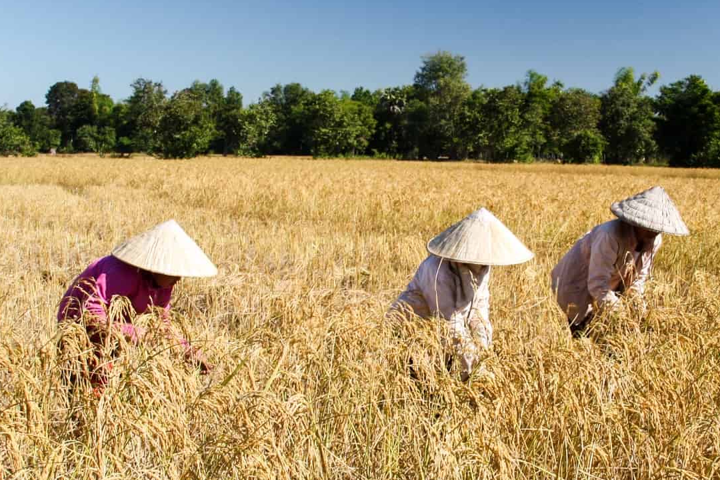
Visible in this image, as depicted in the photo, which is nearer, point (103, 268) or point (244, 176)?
point (103, 268)

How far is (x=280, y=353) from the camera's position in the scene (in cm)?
272

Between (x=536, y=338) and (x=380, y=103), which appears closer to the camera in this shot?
(x=536, y=338)

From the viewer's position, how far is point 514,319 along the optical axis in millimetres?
4206

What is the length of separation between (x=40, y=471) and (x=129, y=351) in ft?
1.65

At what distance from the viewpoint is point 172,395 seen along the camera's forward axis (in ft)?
7.05

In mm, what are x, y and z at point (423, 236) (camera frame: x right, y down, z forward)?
(1048, -57, 9822)

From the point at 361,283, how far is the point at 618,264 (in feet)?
10.2

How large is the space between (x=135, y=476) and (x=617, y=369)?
229 cm

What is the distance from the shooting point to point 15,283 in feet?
17.5

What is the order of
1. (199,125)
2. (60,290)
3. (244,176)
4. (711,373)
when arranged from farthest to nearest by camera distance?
(199,125), (244,176), (60,290), (711,373)

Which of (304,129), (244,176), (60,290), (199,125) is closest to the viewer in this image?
(60,290)

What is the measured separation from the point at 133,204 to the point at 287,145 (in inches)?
2233

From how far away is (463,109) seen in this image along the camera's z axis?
62109 millimetres

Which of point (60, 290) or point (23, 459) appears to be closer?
point (23, 459)

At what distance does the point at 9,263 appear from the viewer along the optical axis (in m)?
6.89

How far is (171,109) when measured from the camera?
52.0 metres

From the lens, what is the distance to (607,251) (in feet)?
13.3

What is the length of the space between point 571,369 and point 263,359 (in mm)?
1440

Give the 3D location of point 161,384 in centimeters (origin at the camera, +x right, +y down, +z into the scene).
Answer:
(-75, 54, 218)

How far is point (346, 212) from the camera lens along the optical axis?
1158cm

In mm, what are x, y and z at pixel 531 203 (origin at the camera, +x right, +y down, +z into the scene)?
(3715, -796, 12794)

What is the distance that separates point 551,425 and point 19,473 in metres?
1.90
